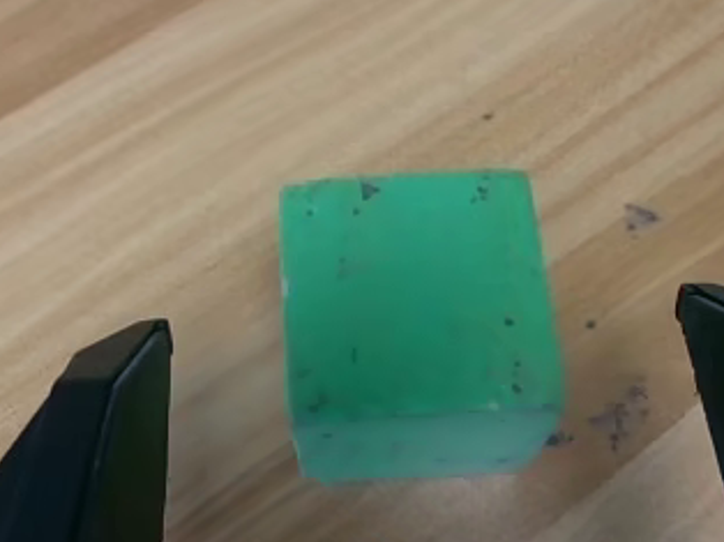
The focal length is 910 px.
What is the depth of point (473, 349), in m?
0.131
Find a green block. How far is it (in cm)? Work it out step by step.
Location: (420, 328)
Opposite edges: (287, 333), (551, 317)
Apparent size = sqrt((551 - 287)^2 + (333 - 317)^2) = 264 px
Actual size ≈ 3.9 cm
Depth = focal length * actual size / apparent size = 910 * 3.9 / 264 = 13.4 cm
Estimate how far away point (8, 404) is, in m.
0.172
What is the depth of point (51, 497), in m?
0.083
